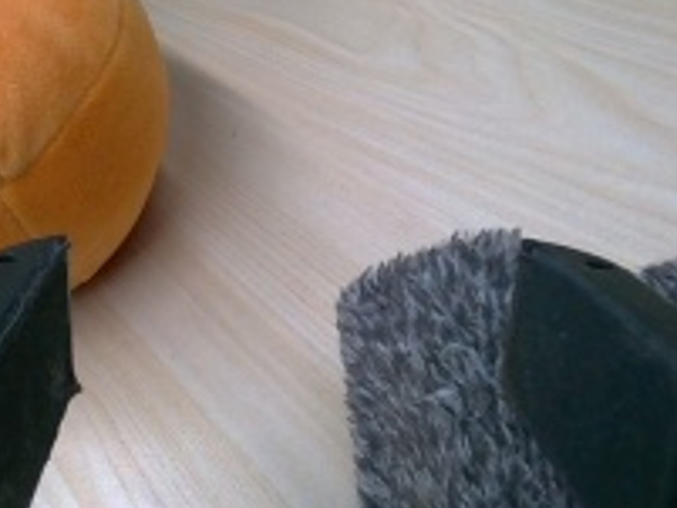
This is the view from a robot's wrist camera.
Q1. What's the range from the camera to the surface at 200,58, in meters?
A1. That's 0.29 meters.

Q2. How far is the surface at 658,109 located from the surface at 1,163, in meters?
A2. It comes to 0.17 meters.

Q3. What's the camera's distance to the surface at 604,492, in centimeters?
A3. Depth: 8 centimeters.

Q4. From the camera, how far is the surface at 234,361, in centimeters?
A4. Somewhere near 20 centimeters.

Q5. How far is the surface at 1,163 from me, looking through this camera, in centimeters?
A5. Estimated at 16 centimeters.

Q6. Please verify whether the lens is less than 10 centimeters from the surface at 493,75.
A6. Nope

